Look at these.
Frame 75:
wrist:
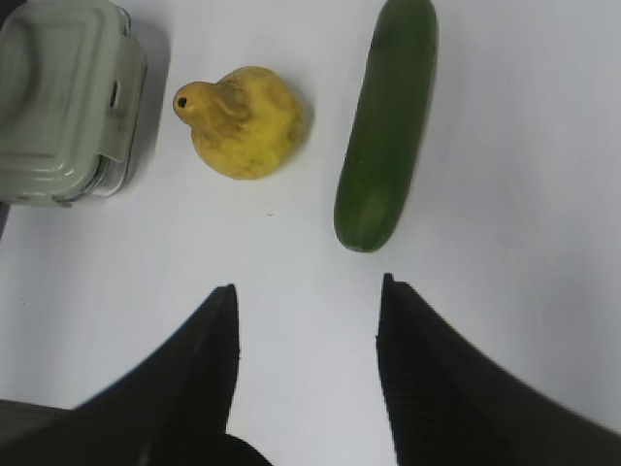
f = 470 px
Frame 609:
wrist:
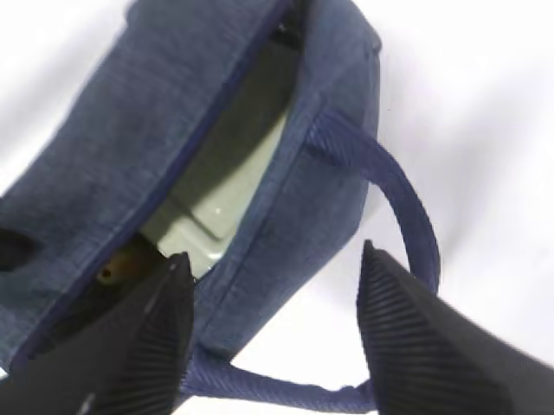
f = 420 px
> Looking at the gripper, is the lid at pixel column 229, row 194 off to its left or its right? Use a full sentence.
To grasp the lid at pixel column 229, row 194, the jaws have to slide left.
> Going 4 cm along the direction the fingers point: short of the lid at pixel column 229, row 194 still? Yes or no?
Yes.
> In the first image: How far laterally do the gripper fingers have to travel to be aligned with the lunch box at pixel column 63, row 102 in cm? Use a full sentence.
Lining my fingers up with the lunch box at pixel column 63, row 102 takes a sideways move of 15.6 cm to the left.
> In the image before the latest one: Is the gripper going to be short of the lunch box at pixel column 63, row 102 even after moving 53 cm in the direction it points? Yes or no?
No.
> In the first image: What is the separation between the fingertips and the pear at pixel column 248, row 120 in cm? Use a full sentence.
The pear at pixel column 248, row 120 lies roughly 18.3 cm from the fingertips.
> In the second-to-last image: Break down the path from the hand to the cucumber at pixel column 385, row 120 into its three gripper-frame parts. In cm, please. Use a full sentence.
In gripper coordinates, the offset from the fingertips to the cucumber at pixel column 385, row 120 is 5.0 cm to the right, 0.7 cm up and 18.3 cm forward.
